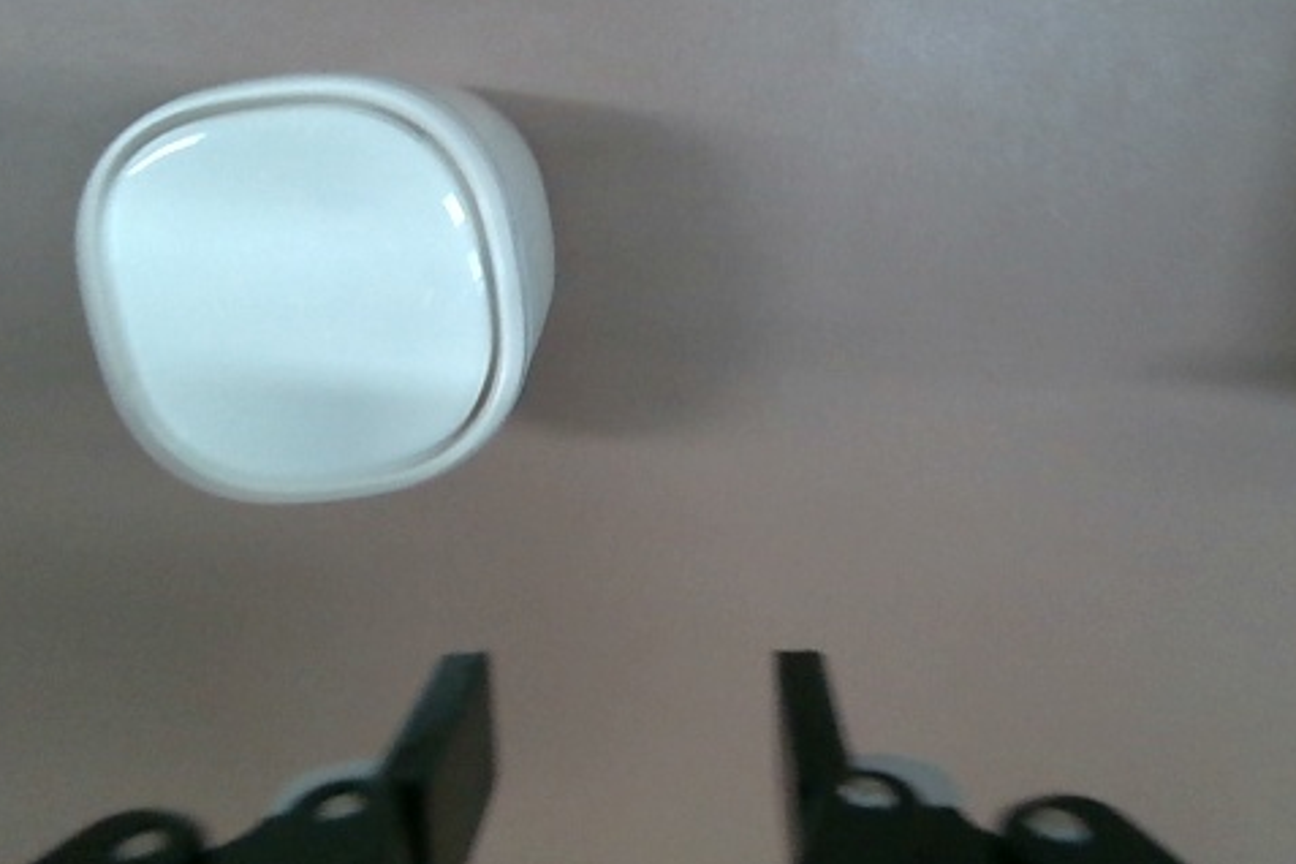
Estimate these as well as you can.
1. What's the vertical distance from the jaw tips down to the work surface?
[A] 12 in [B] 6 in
A
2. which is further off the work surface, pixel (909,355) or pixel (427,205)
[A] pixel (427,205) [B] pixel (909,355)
A
